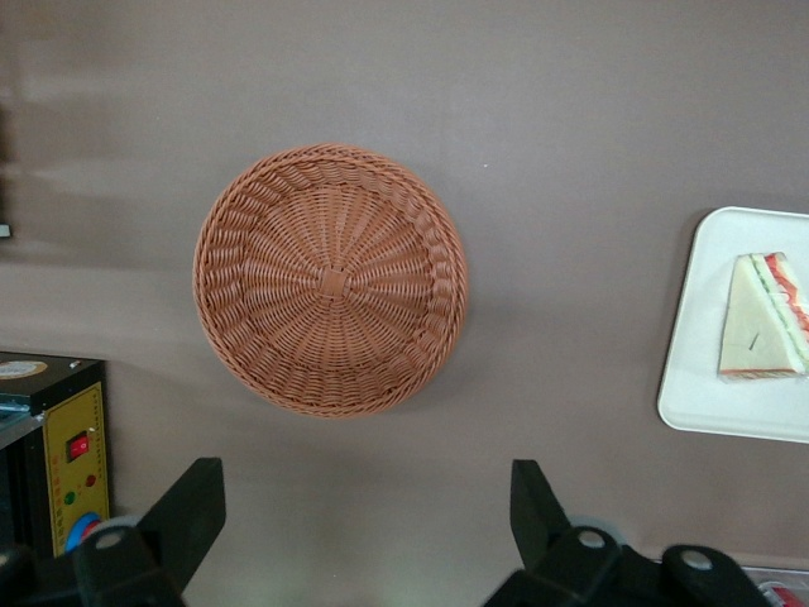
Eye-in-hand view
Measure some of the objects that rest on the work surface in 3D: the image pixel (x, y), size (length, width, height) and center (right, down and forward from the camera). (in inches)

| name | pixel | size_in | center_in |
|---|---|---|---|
| brown wicker basket | [330, 280] | [11.1, 11.1, 2.2] | [-3.1, -0.8, 21.5] |

